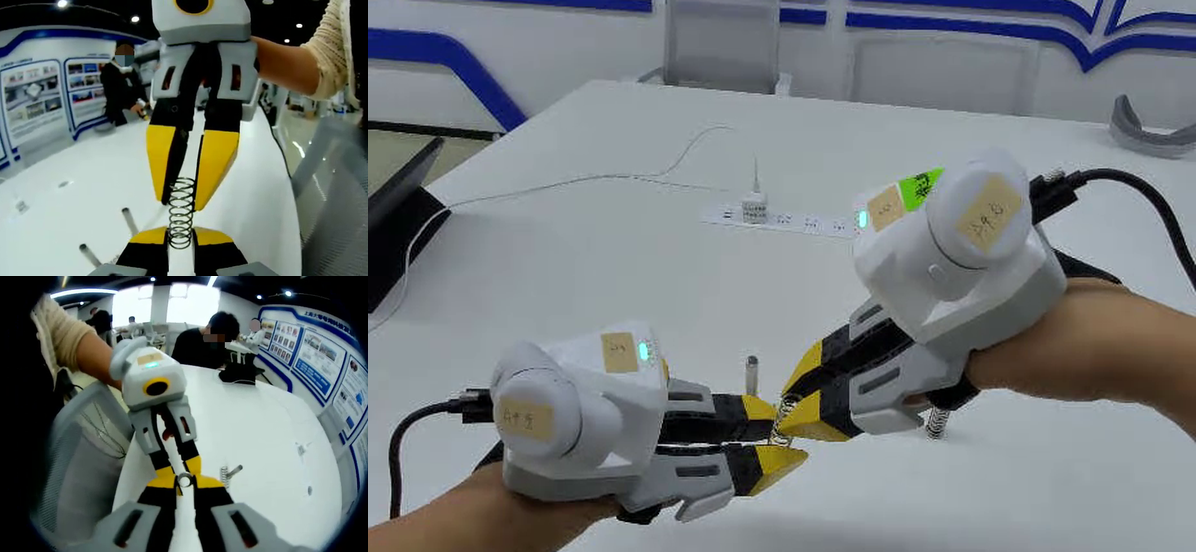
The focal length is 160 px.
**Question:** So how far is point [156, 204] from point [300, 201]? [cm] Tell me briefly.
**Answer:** roughly 30.6 cm

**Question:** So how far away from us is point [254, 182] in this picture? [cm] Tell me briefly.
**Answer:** About 31.2 cm from the camera.

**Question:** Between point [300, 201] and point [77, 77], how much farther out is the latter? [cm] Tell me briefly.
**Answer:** 162.9 cm behind.

